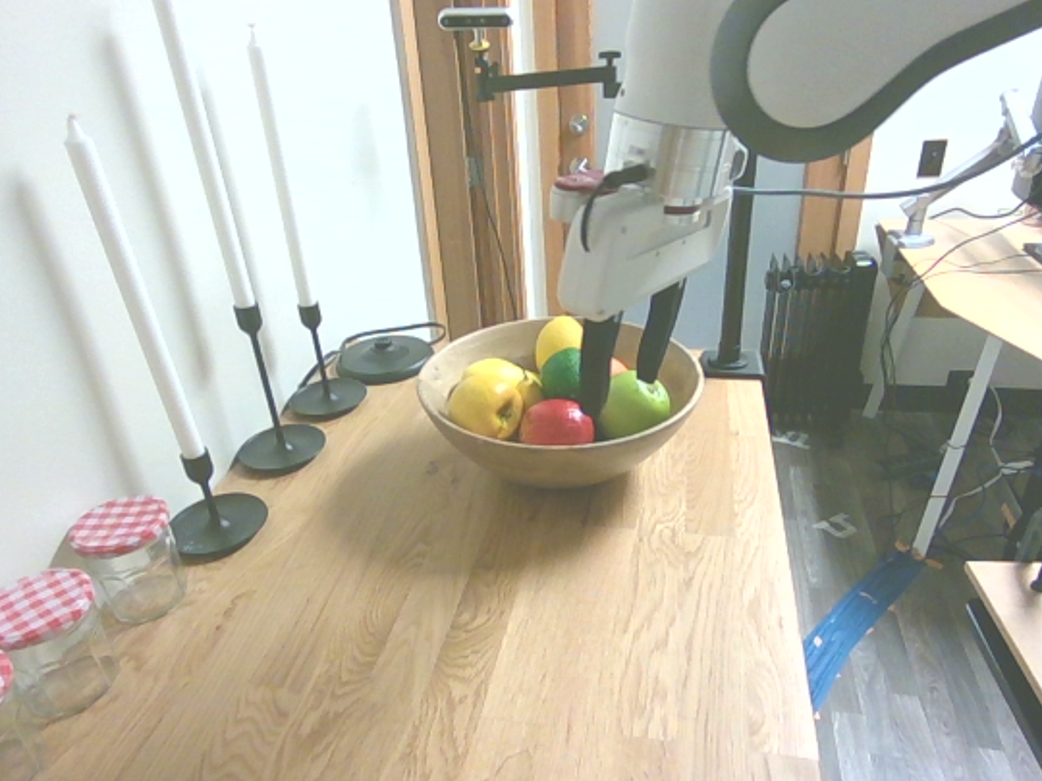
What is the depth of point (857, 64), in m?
0.371
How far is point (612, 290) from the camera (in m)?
0.519
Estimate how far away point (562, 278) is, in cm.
51.8
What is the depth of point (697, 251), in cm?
61.2
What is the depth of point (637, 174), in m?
0.514
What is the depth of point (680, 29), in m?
0.470
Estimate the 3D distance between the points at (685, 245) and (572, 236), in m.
0.128
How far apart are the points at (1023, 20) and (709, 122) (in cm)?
18.0
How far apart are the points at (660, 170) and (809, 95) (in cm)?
13.8
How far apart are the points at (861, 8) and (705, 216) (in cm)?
24.5
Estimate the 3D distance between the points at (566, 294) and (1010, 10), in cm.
27.6
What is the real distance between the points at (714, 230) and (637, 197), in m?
0.133
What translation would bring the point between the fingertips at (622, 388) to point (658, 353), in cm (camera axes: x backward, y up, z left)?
-1.3, 3.0, -3.3
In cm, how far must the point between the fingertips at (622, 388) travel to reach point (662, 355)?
5.0
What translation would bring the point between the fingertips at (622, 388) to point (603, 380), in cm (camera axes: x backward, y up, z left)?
5.6, 0.4, 2.3
